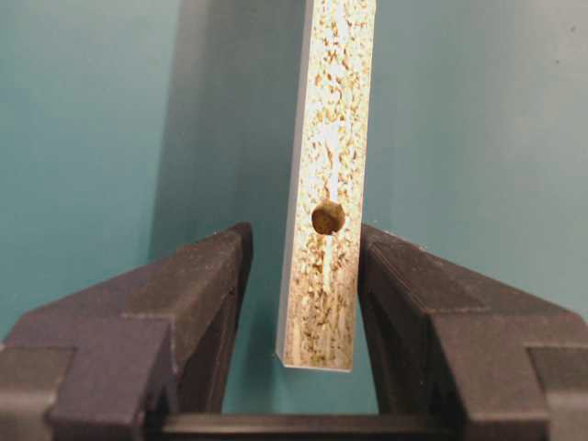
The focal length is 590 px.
Operator: Report the depth value at point 104,71. Give it in metres.
Robot: 0.171
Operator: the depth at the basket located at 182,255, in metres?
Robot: Not in this picture
Operator: Locate the board and estimate the distance from the camera (metres).
Robot: 327,137, 0.138 m
Operator: Less than 0.27 m from the camera: is that where point 129,212 is? Answer yes or no.
Robot: Yes
